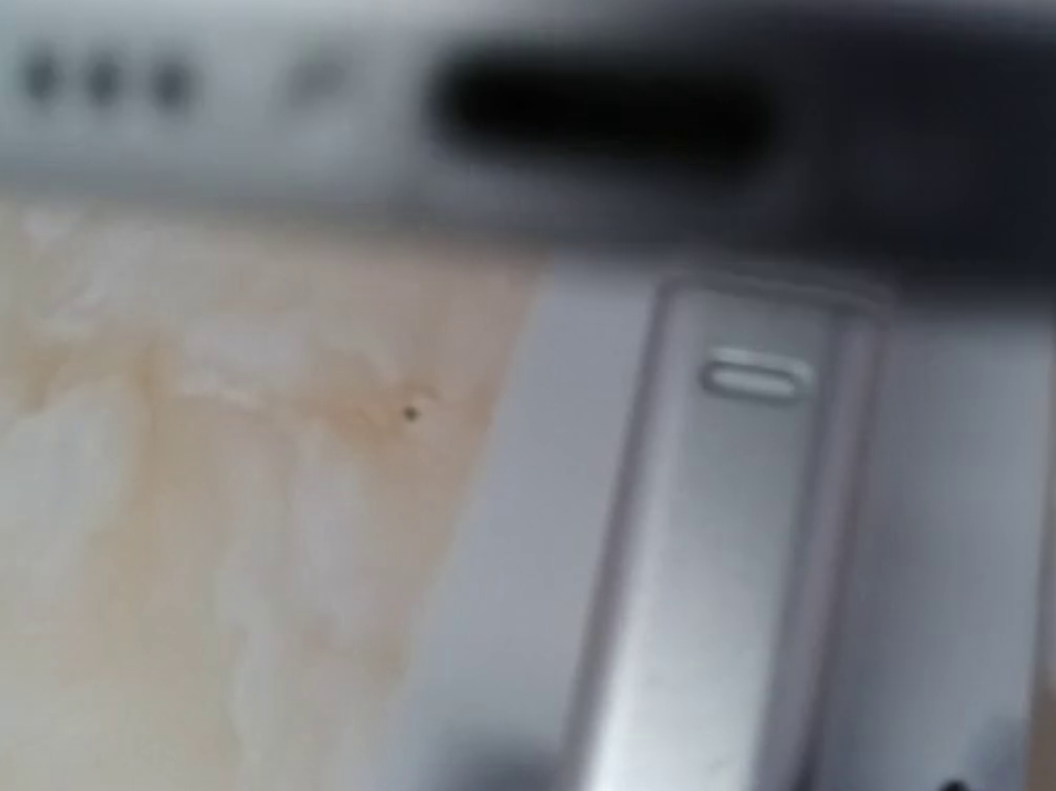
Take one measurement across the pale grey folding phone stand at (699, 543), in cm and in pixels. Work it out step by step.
Actual span ~ 7.0 cm
Opposite edges: (462, 532), (1037, 559)
Apparent span = sqrt((1037 - 462)**2 + (559 - 532)**2) = 576 px
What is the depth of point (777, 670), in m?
0.082
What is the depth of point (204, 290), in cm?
15.3
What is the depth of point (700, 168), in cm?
15.9
